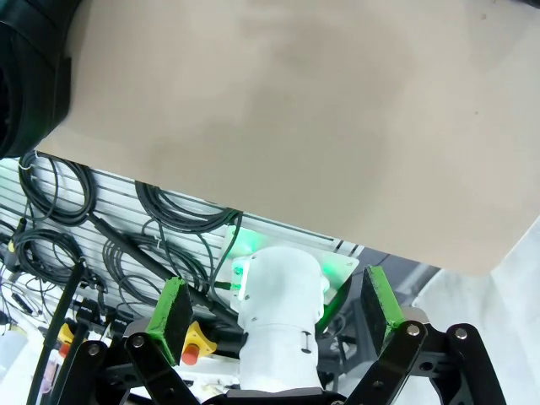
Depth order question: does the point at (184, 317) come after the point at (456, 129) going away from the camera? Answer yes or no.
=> no
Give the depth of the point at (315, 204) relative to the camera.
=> 290 millimeters
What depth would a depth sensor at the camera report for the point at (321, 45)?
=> 210 millimeters
